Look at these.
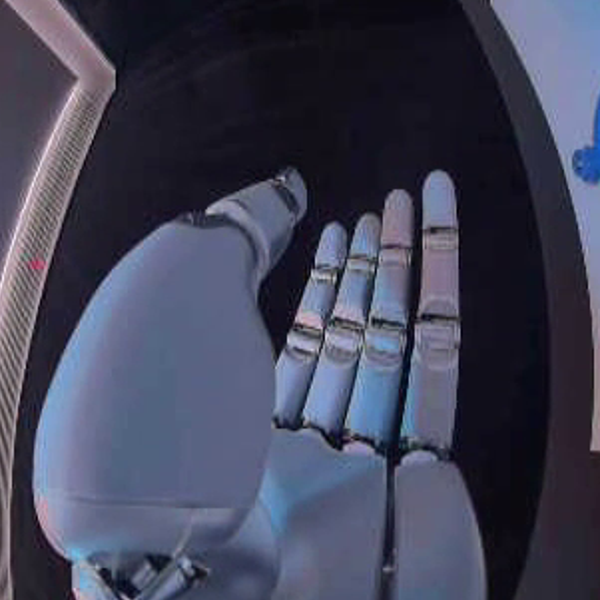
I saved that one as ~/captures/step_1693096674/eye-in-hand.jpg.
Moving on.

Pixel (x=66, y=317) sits 77.9 cm from the camera.
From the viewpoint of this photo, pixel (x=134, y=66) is 101.7 cm away.
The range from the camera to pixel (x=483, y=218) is 49.7 cm.
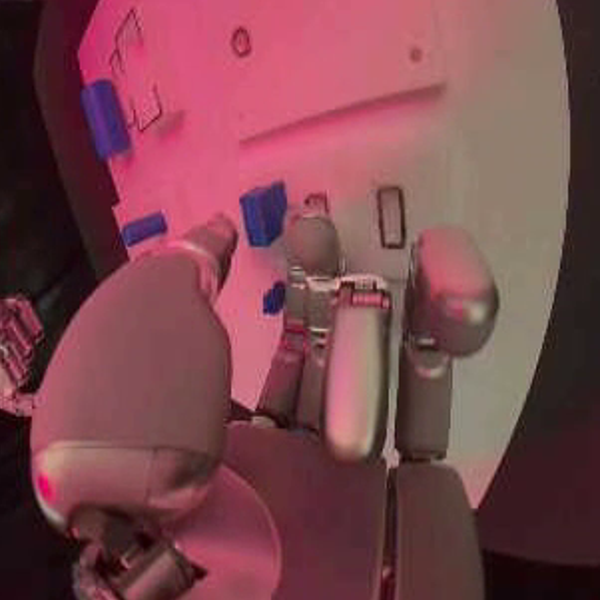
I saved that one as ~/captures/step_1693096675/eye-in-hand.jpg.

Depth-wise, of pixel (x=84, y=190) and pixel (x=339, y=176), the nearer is pixel (x=339, y=176).
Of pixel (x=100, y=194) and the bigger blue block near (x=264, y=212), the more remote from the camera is pixel (x=100, y=194).
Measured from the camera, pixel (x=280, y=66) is 10.6 cm away.
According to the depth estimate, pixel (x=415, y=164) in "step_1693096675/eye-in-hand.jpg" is 10.2 cm from the camera.
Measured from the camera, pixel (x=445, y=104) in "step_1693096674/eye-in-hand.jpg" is 57.0 cm away.
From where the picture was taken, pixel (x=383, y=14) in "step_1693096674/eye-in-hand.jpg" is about 66.2 cm away.
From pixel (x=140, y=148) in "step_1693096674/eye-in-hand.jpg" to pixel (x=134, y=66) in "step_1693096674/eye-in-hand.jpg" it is 59.8 cm.
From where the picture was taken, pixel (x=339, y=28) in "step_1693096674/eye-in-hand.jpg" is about 69.3 cm away.
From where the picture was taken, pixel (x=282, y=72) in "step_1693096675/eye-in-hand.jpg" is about 10.8 cm away.
